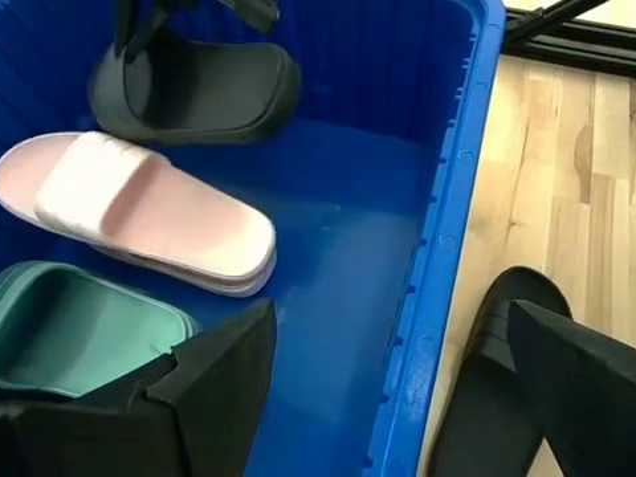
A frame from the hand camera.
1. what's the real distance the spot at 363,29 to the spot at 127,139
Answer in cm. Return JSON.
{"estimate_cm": 24.1}
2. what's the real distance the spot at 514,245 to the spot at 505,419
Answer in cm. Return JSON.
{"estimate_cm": 19.1}
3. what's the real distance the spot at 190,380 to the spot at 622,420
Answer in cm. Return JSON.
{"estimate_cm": 6.8}
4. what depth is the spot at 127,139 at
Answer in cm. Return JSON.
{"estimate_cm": 38.0}
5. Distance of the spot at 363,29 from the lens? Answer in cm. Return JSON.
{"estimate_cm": 41.7}
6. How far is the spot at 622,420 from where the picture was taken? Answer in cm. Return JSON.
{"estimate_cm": 6.3}
